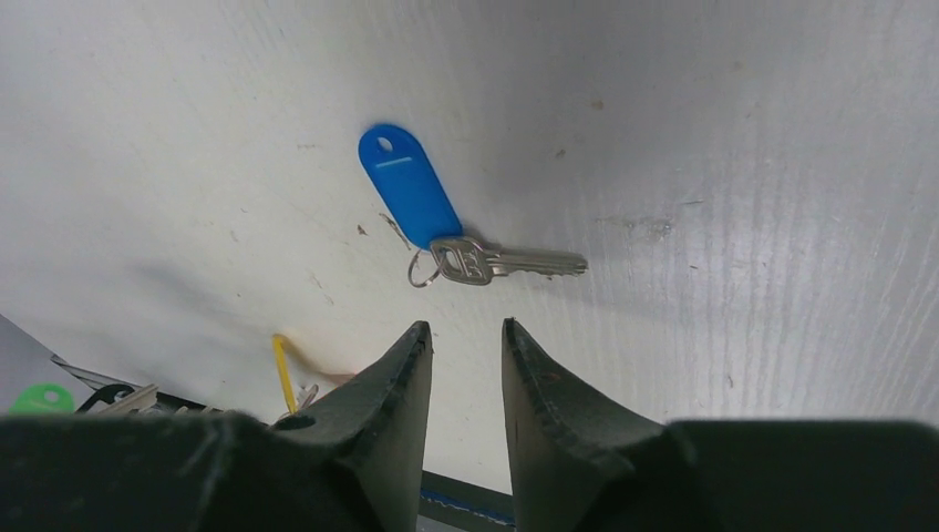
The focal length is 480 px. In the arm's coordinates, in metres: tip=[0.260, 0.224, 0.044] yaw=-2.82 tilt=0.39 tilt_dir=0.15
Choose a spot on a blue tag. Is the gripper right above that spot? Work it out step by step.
Blue tag: at (392, 155)
Spot straight below the gripper: (495, 269)
Offset right in the image: about -0.034 m
Offset up in the image: about 0.040 m
Image right, in the arm's axes = (cos(yaw), sin(yaw)) = (cos(-2.82), sin(-2.82)) = (-0.949, -0.316)
Image up, in the arm's axes = (-sin(yaw), cos(yaw)) = (0.316, -0.949)
Move = offset right * image right + offset up * image up = -0.034 * (-0.949, -0.316) + 0.040 * (0.316, -0.949) = (0.045, -0.027) m
Goal = tip + move = (0.260, 0.224) + (0.045, -0.027) = (0.305, 0.197) m
Distance to move = sqrt(0.045^2 + (-0.027)^2) = 0.052 m
Lined up (within 0.02 m)? 0.052 >= 0.02, so no
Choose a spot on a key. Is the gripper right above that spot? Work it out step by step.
Key: at (471, 263)
Spot straight below the gripper: (495, 269)
Offset right in the image: about -0.009 m
Offset up in the image: about 0.000 m
Image right, in the arm's axes = (cos(yaw), sin(yaw)) = (cos(-2.82), sin(-2.82)) = (-0.949, -0.316)
Image up, in the arm's axes = (-sin(yaw), cos(yaw)) = (0.316, -0.949)
Move = offset right * image right + offset up * image up = -0.009 * (-0.949, -0.316) + 0.000 * (0.316, -0.949) = (0.009, 0.003) m
Goal = tip + move = (0.260, 0.224) + (0.009, 0.003) = (0.269, 0.227) m
Distance to move = sqrt(0.009^2 + 0.003^2) = 0.009 m
Lined up (within 0.02 m)? 0.009 < 0.02, so yes
